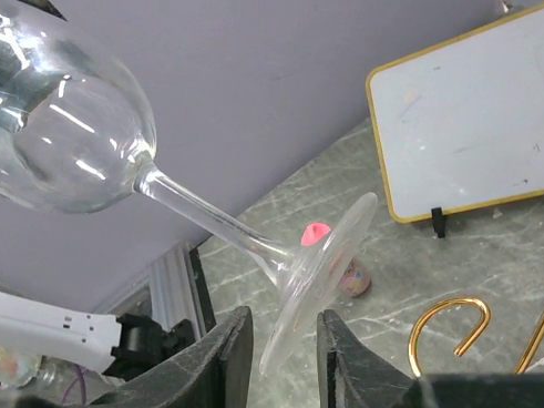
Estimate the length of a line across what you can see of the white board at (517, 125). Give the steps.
True size ≈ 20.7 cm
Opposite edges: (496, 23), (532, 195)
Size in pixels = √((532 − 496)² + (195 − 23)²) = 176 px
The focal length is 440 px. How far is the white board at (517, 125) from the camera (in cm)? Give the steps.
Depth = focal length × true size ÷ size in pixels = 440 × 20.7 ÷ 176 = 51.8 cm
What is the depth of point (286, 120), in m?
0.773
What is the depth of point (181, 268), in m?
0.830
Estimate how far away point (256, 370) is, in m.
0.625
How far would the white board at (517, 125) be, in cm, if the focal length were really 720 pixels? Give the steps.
Depth = focal length × true size ÷ size in pixels = 720 × 20.7 ÷ 176 = 84.7 cm
